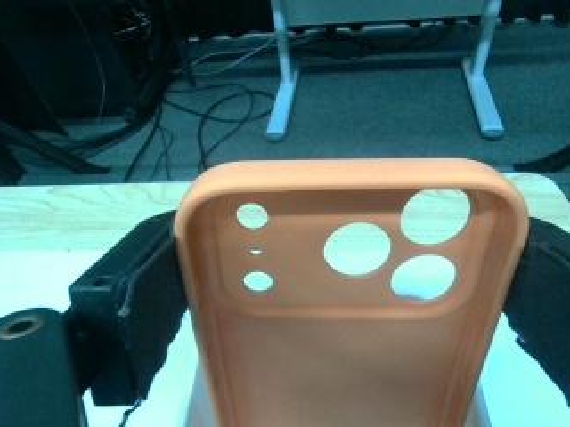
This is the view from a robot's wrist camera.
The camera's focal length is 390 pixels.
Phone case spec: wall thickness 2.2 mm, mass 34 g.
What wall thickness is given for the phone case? 2.2 mm
State how much farther from the camera the point at (389, 59) is than the point at (380, 166). Answer in centimeters. 163.6 centimetres
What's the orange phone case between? the two black gripper fingers
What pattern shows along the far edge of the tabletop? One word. Woodgrain
Checking: how far is the orange phone case at (353, 312) from my camera right now? Answer in centimeters. 9.7 centimetres
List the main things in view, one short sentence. An orange phone case, black gripper fingers, a light table, black cables and two pale stand legs on a carpeted floor.
